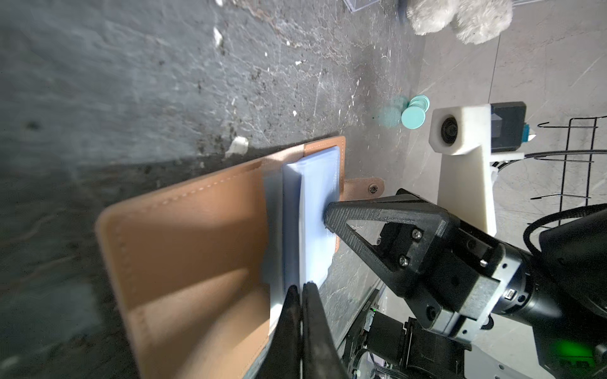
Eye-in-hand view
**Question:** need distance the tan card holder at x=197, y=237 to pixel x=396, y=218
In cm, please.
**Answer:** It comes to 12.8 centimetres.

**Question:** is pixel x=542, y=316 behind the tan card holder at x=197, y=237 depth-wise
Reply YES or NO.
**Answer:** YES

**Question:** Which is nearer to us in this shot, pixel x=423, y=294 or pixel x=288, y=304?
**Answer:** Should be pixel x=288, y=304.

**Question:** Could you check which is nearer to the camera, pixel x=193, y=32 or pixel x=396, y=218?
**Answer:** Going with pixel x=193, y=32.

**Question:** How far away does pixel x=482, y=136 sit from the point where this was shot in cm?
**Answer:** I'd estimate 13.8 centimetres.

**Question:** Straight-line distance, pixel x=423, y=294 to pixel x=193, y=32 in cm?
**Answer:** I'd say 18.4 centimetres.

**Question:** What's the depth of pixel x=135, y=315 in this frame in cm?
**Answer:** It's about 6.1 centimetres away.

